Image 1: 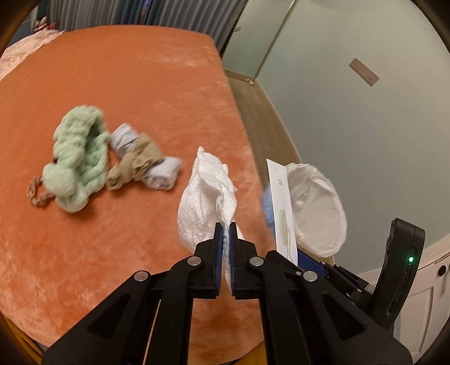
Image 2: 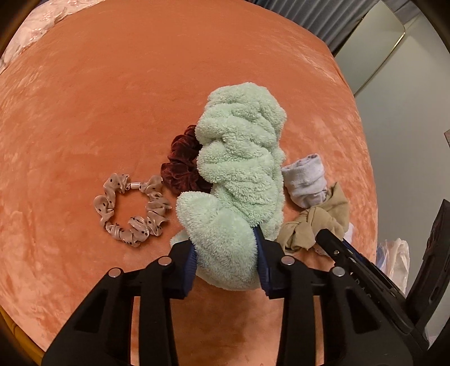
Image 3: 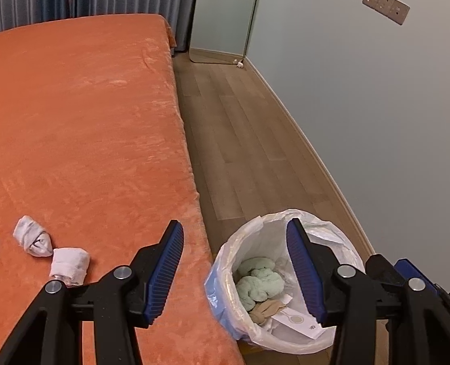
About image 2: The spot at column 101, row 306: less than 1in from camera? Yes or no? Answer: No
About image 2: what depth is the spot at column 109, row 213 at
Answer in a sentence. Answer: The distance from the camera to the spot at column 109, row 213 is 5.3in.
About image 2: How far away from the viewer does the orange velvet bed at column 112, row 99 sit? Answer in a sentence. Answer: From where the picture was taken, the orange velvet bed at column 112, row 99 is about 7.3in away.
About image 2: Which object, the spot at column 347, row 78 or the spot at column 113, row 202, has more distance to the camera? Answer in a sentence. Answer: Between the spot at column 347, row 78 and the spot at column 113, row 202, the one lying at greater depth is the spot at column 347, row 78.
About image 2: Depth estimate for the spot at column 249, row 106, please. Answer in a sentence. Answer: The range from the camera to the spot at column 249, row 106 is 4.9in.
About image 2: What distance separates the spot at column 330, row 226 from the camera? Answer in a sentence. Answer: The camera sees the spot at column 330, row 226 at a depth of 6.3in.
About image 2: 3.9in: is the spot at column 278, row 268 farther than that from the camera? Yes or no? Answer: No
